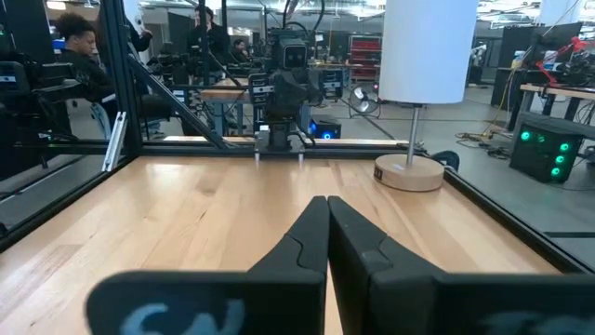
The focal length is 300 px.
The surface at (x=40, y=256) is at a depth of 380 mm.
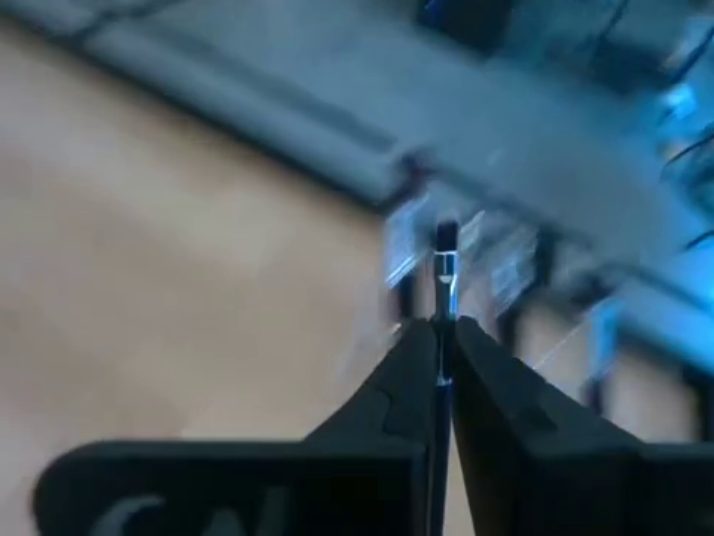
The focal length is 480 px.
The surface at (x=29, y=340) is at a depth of 285 mm.
